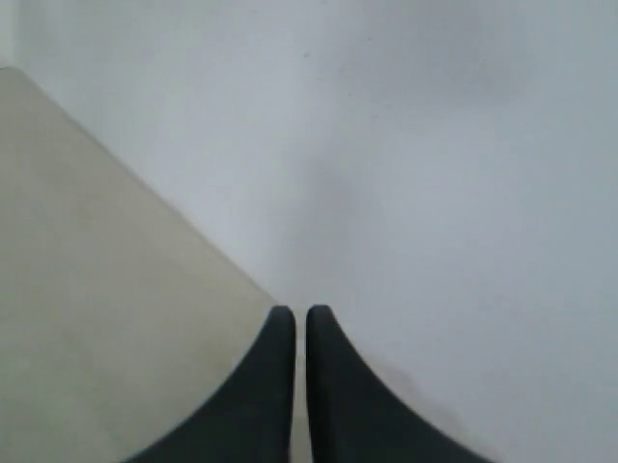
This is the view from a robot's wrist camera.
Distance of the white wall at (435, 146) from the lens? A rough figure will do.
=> roughly 391 mm
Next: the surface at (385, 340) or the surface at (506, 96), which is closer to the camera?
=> the surface at (506, 96)
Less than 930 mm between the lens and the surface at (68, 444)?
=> yep
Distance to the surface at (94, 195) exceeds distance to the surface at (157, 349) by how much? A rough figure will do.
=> roughly 162 mm
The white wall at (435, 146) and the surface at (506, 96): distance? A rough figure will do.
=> roughly 67 mm
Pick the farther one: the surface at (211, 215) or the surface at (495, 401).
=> the surface at (211, 215)
